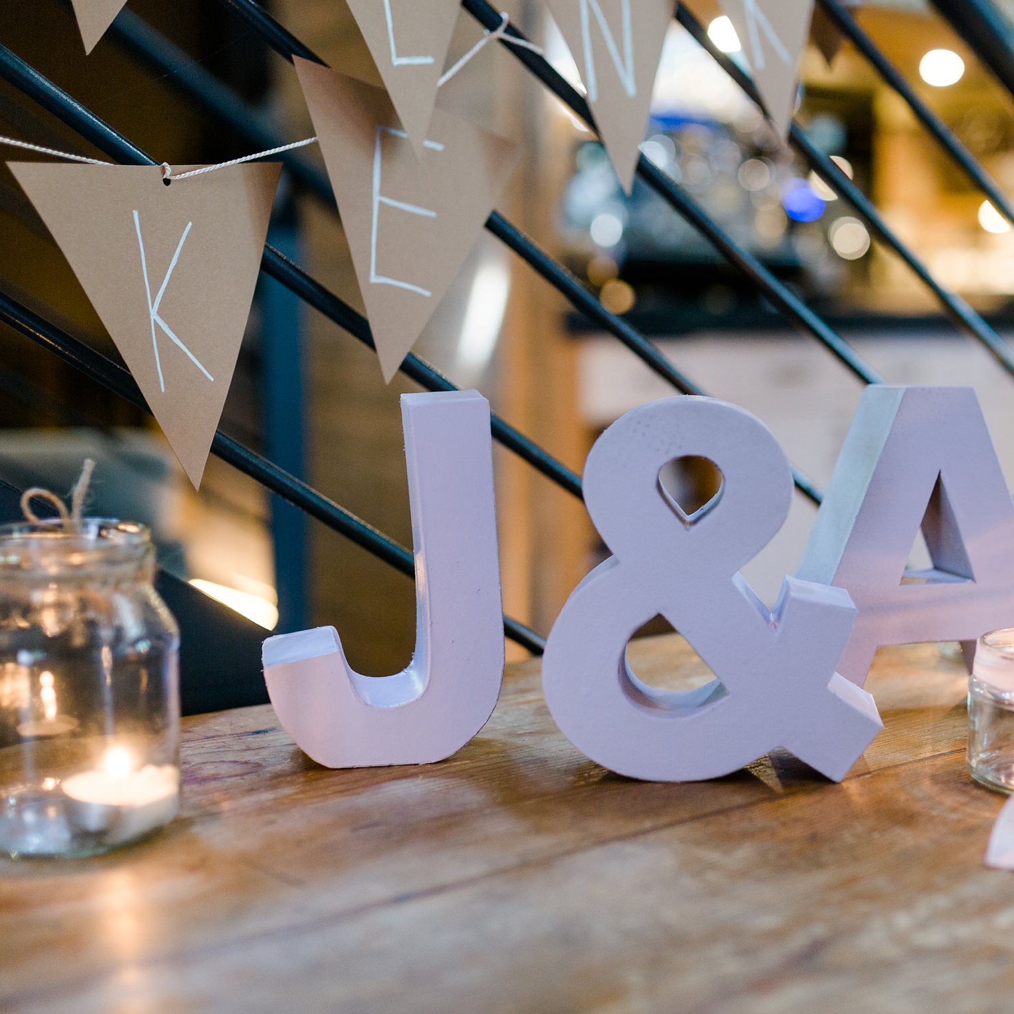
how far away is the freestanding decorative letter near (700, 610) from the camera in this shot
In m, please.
0.819 m

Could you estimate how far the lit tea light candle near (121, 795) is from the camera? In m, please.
0.745 m

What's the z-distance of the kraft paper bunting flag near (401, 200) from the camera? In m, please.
0.890 m

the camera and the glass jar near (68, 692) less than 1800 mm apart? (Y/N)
Y

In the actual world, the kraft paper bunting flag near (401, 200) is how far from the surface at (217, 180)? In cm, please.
8.8 cm

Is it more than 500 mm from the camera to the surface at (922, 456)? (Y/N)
Y

